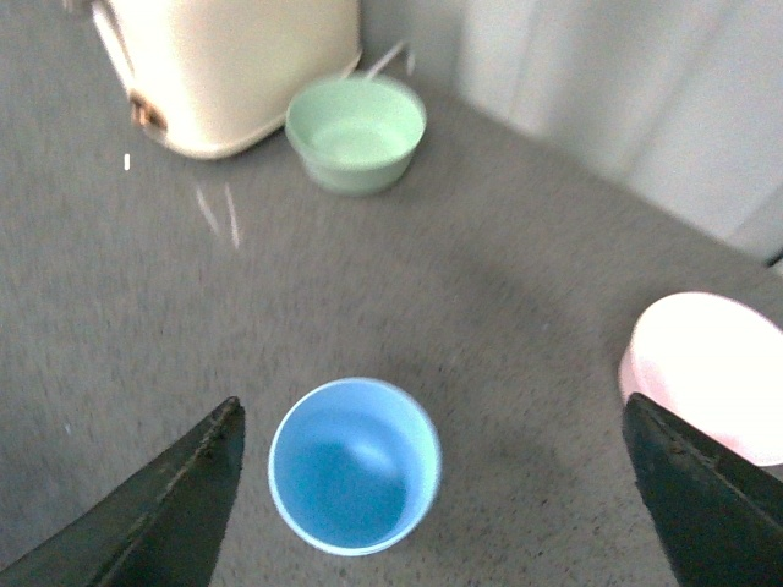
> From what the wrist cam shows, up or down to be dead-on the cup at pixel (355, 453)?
Down
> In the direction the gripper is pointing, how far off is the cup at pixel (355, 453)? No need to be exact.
Approx. 161 millimetres
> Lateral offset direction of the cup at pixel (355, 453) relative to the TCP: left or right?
Left
